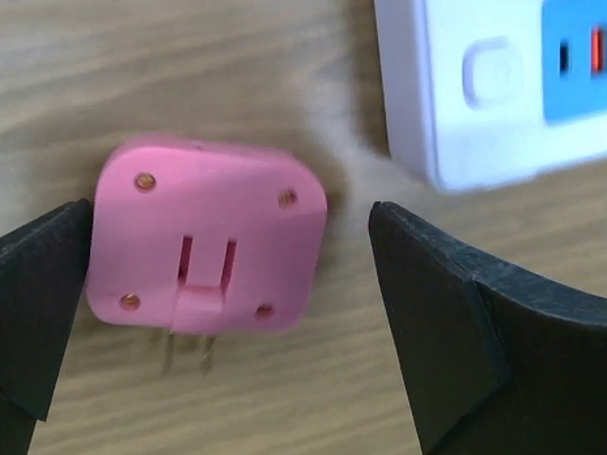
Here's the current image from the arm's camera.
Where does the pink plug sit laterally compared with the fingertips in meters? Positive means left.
0.006
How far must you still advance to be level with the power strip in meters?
0.017
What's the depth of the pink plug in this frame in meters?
0.140
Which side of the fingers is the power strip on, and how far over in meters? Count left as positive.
-0.076
